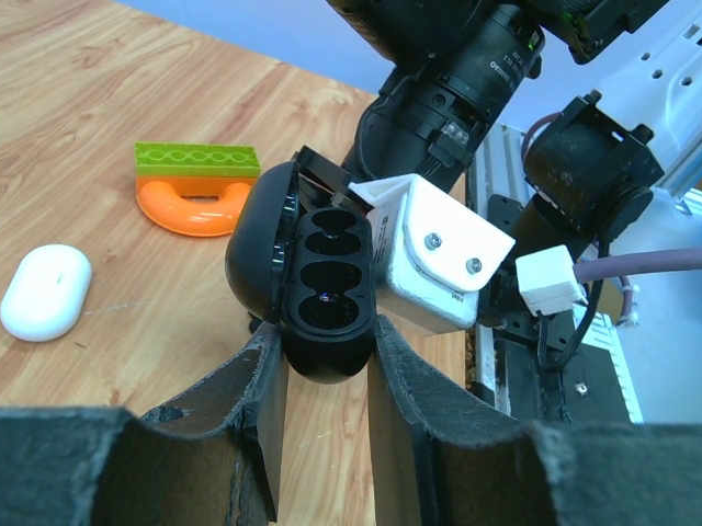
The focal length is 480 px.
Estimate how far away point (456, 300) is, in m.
0.16
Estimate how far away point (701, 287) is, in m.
0.51
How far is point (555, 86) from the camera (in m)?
0.63
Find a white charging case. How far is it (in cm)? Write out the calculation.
Pixel: (47, 289)
Edge pixels: (24, 340), (71, 247)
Size in the image = sqrt((71 - 24)^2 + (340 - 247)^2) = 104 px
Actual size: about 6.2 cm
Distance = focal length * actual size / size in the image = 480 * 6.2 / 104 = 28.6 cm
